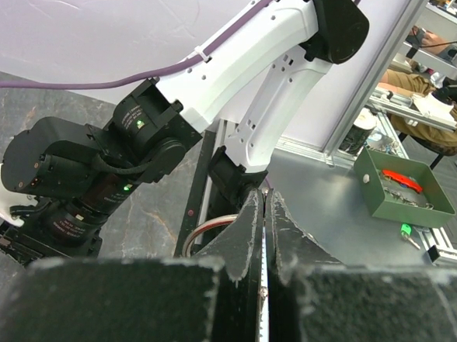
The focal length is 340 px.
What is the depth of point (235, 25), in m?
0.344
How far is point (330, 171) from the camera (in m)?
0.852
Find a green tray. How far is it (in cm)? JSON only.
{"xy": [386, 208], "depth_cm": 75.0}
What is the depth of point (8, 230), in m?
0.326
